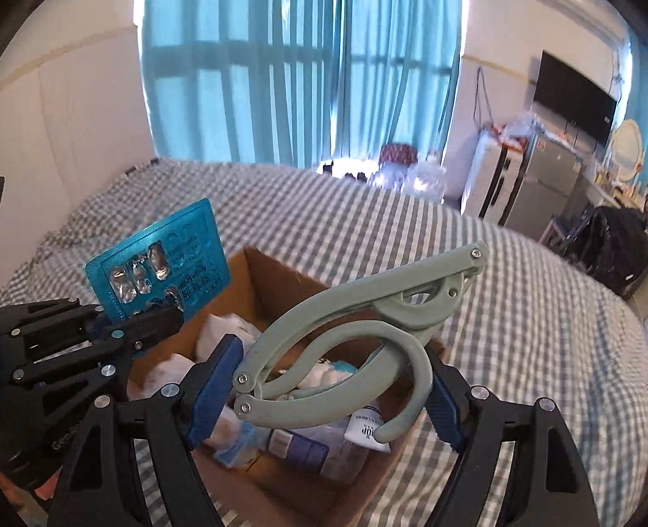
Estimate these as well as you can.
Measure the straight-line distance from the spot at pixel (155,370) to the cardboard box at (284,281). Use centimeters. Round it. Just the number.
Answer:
15
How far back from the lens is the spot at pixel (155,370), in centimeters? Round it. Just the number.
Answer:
18
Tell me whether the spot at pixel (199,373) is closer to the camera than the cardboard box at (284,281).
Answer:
Yes.
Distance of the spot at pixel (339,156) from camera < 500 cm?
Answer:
Yes.
